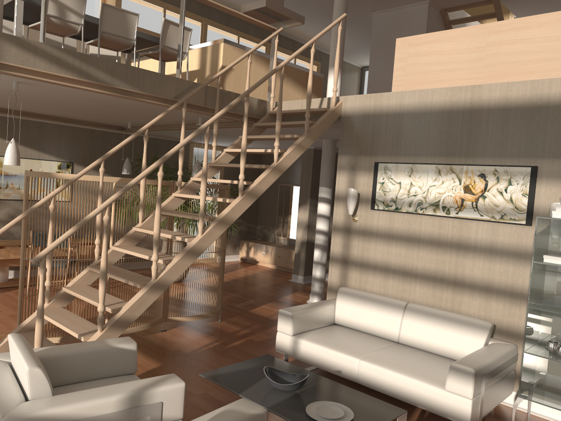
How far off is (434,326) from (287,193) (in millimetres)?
6466

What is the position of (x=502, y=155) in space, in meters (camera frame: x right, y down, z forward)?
(1.89, -0.47, 4.14)

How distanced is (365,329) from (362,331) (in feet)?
0.13

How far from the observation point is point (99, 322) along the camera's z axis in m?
3.45

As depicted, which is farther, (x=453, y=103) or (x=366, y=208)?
(x=366, y=208)

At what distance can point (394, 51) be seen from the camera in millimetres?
8953

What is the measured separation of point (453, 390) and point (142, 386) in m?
2.04

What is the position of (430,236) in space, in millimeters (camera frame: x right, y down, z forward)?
(1414, 245, 4569)

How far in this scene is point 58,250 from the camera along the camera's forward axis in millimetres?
4377

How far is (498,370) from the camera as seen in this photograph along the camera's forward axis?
11.5ft

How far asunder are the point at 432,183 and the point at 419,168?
0.66 feet

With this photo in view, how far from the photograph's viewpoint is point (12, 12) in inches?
216

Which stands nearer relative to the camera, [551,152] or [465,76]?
[551,152]

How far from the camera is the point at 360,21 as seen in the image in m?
9.77

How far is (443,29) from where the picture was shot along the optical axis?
29.6 ft

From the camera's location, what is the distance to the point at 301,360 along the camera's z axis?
13.7 ft

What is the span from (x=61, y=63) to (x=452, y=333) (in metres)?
3.95

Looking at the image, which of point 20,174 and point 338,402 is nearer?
point 338,402

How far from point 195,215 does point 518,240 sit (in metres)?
2.78

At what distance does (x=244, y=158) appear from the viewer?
431cm

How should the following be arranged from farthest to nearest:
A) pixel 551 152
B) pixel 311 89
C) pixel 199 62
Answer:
pixel 199 62 → pixel 311 89 → pixel 551 152

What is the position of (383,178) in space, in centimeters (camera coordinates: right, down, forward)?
(104, -32, 490)

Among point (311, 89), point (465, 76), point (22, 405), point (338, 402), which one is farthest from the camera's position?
point (311, 89)
